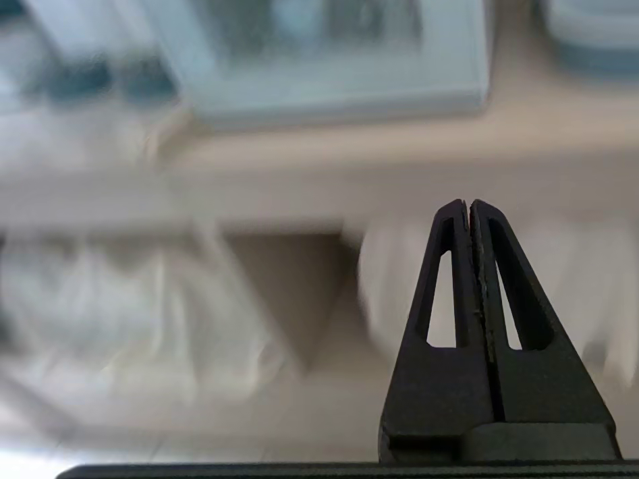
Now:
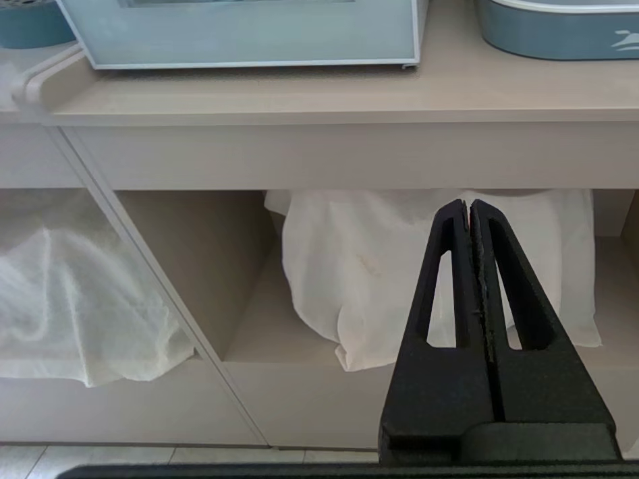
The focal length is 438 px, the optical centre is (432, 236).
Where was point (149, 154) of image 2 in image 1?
[243, 194]
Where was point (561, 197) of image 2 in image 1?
[638, 219]
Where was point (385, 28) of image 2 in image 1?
[454, 66]
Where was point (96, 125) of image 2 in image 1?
[200, 171]
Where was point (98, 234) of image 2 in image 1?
[200, 259]
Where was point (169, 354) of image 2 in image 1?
[261, 366]
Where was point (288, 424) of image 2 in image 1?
[366, 437]
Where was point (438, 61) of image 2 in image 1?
[507, 91]
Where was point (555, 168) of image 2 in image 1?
[631, 196]
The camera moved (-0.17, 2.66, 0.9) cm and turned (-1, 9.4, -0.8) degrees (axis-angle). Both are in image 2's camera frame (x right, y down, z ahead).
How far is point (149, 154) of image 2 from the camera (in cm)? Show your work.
Match in image 1: (243, 194)
Lens distortion: small
Without the rotation = (243, 194) rotated by (1, -9.4, 0.8) degrees = (151, 179)
Shift in y = 179 − 154 = 25 px
Pixels from centre = 179 − 236 = -57 px
Depth = (focal length × move down − pixels from centre × move ahead) ÷ shift = (438 × 2.66 − (-57) × 0.9) ÷ 25 = (1165.08 − (-51.3)) ÷ 25 = 1216.38 ÷ 25 = 48.7 cm
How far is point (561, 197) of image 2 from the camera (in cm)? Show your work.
Match in image 1: (638, 219)
Lens distortion: small
Without the rotation = (638, 219) rotated by (1, -9.4, 0.8) degrees = (556, 215)
Shift in y = 215 − 197 = 18 px
Pixels from centre = 215 − 236 = -21 px
Depth = (focal length × move down − pixels from centre × move ahead) ÷ shift = (438 × 2.66 − (-21) × 0.9) ÷ 18 = (1165.08 − (-18.9)) ÷ 18 = 1183.98 ÷ 18 = 65.8 cm
